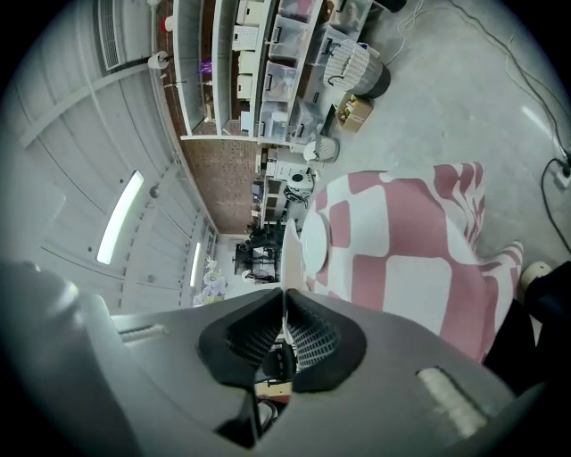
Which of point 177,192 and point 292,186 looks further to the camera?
point 177,192

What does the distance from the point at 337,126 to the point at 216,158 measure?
92.15 inches

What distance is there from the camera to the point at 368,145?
3.000 ft

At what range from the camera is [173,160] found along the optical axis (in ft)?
7.696

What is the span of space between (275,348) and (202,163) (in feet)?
12.317

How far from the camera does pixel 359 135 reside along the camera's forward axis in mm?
1002

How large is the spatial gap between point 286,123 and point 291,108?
0.187 m

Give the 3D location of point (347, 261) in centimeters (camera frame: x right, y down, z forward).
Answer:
(10.1, 6.1, 20.6)

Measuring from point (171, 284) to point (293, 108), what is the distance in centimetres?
414.3

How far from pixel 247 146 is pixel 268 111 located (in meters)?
1.284

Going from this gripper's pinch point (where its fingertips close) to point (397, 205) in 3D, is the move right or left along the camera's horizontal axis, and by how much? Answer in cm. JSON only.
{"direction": "right", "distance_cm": 12.8}

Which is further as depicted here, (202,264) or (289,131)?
(202,264)

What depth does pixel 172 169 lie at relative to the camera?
7.476ft

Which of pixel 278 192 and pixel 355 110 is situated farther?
pixel 278 192

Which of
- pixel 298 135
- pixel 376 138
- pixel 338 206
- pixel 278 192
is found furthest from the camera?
pixel 278 192

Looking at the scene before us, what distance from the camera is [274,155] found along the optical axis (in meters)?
2.084

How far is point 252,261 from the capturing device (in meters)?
4.991

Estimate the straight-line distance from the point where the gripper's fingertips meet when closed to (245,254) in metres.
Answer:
5.229

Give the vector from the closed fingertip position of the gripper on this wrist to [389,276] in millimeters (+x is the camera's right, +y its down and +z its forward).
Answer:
(123, 5, 18)

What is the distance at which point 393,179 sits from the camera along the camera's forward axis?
0.411 ft

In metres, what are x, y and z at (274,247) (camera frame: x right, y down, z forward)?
(-0.229, 0.447, 2.602)

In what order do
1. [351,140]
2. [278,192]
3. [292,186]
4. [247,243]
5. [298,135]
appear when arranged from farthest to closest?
[278,192]
[247,243]
[292,186]
[298,135]
[351,140]

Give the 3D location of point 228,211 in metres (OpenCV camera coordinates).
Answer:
(-1.844, -0.414, 4.146)

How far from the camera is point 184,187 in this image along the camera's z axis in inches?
117.79

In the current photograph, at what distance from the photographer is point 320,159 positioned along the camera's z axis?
1.362 meters

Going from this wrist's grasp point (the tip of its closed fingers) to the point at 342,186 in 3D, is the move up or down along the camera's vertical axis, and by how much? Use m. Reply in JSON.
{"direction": "up", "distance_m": 0.122}

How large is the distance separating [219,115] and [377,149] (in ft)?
5.709
